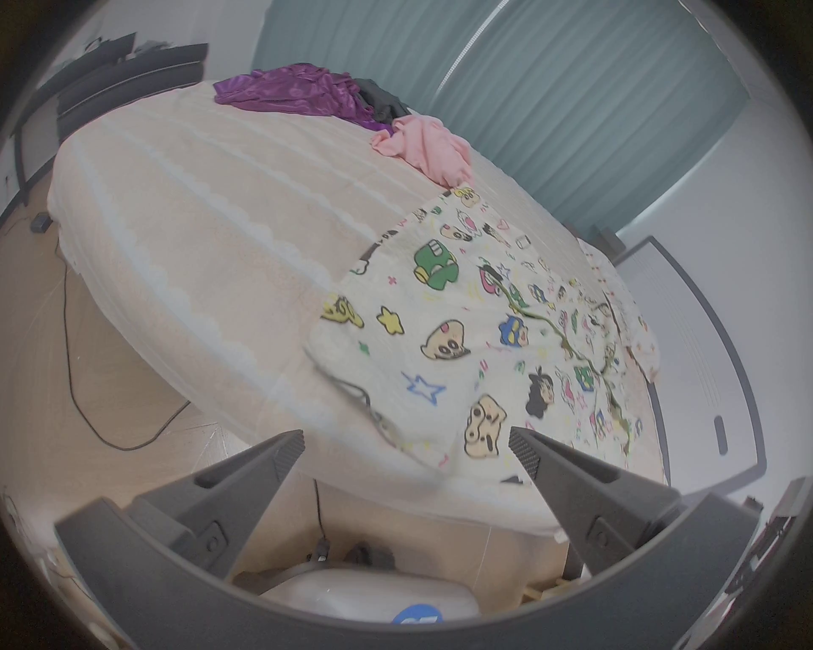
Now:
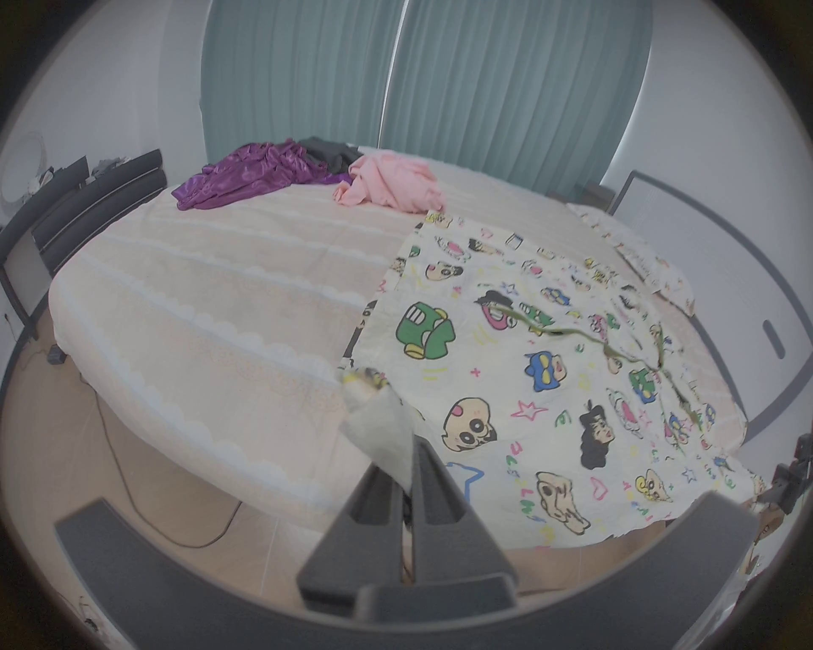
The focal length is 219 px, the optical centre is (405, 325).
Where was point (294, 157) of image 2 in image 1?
[345, 91]
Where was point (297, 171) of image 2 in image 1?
[343, 105]
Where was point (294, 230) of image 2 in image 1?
[326, 155]
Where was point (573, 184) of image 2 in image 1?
[591, 224]
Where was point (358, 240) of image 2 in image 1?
[383, 186]
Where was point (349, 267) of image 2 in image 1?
[369, 204]
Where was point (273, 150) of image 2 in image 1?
[327, 77]
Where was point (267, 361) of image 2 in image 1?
[271, 254]
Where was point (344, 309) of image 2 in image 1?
[356, 237]
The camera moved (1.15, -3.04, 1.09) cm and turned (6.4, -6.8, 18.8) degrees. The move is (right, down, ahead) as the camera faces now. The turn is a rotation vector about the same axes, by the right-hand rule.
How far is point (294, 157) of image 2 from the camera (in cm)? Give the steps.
Match in image 1: (345, 91)
Lens distortion: too large to triangulate
Estimated depth ≈ 38.8 cm
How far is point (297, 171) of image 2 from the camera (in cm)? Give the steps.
Match in image 1: (343, 105)
Lens distortion: too large to triangulate
Estimated depth ≈ 40.2 cm
